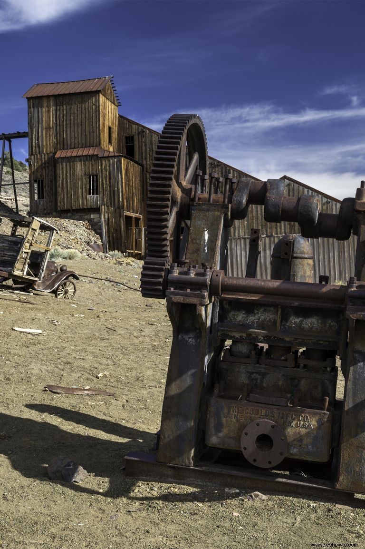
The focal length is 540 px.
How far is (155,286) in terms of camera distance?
387 centimetres

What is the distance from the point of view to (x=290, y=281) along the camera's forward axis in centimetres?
379

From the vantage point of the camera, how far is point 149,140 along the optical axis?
28125 mm

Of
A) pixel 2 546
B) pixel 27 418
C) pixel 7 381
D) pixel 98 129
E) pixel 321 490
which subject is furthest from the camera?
pixel 98 129

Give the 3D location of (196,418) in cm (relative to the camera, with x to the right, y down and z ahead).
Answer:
(10, 103, 388)

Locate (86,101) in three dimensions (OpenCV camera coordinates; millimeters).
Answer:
(-4833, -8700, 27188)

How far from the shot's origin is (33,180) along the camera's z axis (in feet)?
93.2

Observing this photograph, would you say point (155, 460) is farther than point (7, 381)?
No

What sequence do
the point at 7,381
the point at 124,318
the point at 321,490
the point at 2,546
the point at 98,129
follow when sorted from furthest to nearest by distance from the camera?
1. the point at 98,129
2. the point at 124,318
3. the point at 7,381
4. the point at 321,490
5. the point at 2,546

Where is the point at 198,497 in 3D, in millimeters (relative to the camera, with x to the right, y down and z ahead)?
(113, 1533, 3719)

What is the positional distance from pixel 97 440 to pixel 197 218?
2.31 m

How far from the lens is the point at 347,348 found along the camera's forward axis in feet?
12.2

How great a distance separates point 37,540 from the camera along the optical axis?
122 inches

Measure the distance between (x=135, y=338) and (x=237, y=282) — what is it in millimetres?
6661

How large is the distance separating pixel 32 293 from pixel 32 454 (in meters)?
9.39

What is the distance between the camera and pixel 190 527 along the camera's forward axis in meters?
3.32

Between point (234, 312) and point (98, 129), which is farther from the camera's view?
point (98, 129)

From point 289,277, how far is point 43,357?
15.3ft

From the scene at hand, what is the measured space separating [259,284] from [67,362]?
15.7 ft

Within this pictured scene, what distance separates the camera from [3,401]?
5902 mm

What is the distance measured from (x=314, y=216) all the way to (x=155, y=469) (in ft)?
7.34

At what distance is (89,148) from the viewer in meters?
27.3
